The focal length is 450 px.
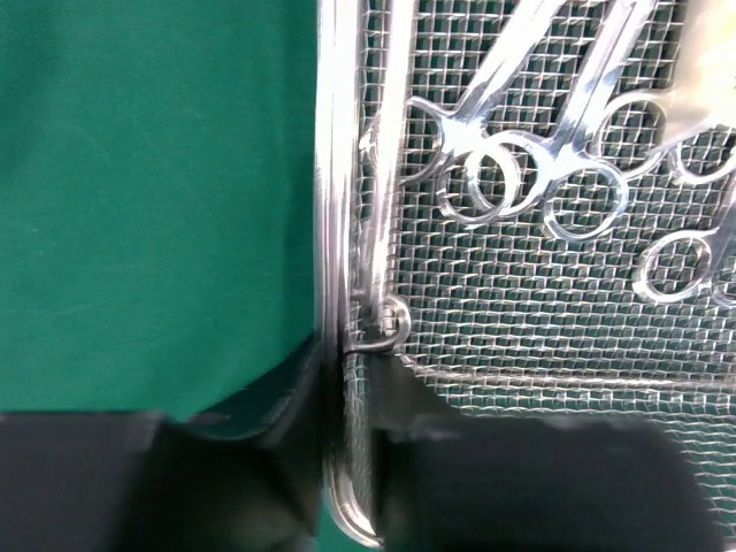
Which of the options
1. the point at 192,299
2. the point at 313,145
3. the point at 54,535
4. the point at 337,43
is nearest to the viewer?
the point at 54,535

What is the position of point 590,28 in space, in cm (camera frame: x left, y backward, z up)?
(-6.6, -13.0, 7.4)

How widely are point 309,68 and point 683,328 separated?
0.17 meters

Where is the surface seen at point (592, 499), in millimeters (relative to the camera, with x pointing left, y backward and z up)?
(-15, -29, -14)

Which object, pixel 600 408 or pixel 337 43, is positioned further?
pixel 600 408

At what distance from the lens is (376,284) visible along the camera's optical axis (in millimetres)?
153

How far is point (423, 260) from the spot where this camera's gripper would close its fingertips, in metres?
0.04

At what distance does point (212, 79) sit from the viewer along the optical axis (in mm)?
142

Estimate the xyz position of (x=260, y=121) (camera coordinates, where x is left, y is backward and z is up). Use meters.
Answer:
(0.034, -0.148, 0.052)

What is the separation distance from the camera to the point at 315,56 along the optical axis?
139 millimetres

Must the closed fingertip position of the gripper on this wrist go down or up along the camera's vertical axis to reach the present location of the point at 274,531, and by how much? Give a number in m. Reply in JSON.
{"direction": "down", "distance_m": 0.021}

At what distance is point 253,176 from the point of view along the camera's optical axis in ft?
0.51

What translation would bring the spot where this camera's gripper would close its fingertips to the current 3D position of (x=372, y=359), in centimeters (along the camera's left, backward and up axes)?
(-0.7, 3.9, -0.2)

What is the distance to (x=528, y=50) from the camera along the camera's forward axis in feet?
0.43

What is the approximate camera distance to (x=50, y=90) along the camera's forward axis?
14.3 centimetres

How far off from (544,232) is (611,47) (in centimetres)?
5.9

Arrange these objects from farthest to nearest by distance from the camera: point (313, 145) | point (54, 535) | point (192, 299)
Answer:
point (192, 299) > point (313, 145) > point (54, 535)

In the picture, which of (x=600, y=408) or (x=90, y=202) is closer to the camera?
(x=90, y=202)

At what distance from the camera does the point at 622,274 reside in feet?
0.54

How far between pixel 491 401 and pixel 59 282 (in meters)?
0.18

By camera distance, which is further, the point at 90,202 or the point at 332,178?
the point at 90,202

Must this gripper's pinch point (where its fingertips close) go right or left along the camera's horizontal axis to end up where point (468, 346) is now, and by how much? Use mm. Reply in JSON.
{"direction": "right", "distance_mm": 46}

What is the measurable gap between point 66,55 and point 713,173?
212 millimetres

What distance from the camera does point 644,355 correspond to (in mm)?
181

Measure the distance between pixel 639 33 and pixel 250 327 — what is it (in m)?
0.16

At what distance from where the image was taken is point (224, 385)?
0.19 metres

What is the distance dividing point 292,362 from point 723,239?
157 millimetres
